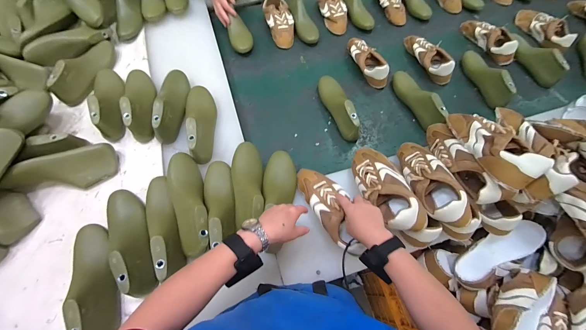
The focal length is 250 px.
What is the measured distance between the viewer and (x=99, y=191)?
25.27 inches

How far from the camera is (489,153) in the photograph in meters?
0.503

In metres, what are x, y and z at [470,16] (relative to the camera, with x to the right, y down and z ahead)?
(0.758, -0.631, 1.072)

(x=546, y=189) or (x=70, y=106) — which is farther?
(x=70, y=106)

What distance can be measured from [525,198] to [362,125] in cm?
43.2

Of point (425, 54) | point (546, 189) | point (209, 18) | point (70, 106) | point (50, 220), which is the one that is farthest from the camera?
point (209, 18)

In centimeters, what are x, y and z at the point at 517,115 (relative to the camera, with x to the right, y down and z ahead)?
(51.6, -11.4, 57.7)

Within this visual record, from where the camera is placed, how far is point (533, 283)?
0.552 m

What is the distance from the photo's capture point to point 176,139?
712mm

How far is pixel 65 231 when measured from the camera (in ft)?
1.952

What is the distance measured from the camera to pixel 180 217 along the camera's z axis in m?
0.556

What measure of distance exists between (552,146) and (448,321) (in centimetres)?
44.1

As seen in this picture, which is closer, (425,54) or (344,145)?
(344,145)

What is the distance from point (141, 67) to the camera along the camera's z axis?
0.838 m

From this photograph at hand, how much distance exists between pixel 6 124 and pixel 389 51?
3.901 feet

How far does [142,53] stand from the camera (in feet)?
2.845

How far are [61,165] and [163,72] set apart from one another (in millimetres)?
382

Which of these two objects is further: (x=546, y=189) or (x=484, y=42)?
(x=484, y=42)

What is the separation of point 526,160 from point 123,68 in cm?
110.0

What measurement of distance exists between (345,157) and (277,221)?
0.372 m

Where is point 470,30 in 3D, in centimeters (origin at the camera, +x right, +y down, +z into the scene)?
(70.0, -53.1, 98.9)

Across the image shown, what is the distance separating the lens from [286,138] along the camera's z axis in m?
0.777

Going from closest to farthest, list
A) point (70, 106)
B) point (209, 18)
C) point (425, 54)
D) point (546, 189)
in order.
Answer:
1. point (546, 189)
2. point (70, 106)
3. point (425, 54)
4. point (209, 18)
